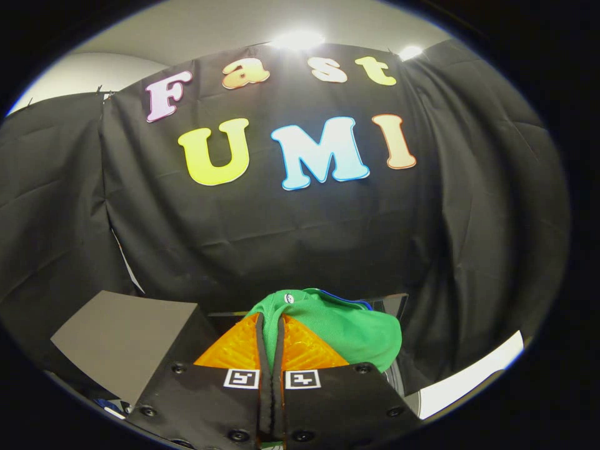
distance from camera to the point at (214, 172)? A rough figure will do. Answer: It's about 79 cm away.
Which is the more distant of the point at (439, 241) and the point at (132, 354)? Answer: The more distant is the point at (439, 241).
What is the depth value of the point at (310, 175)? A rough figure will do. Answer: That's 80 cm.
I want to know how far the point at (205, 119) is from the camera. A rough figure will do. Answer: I'd estimate 72 cm.
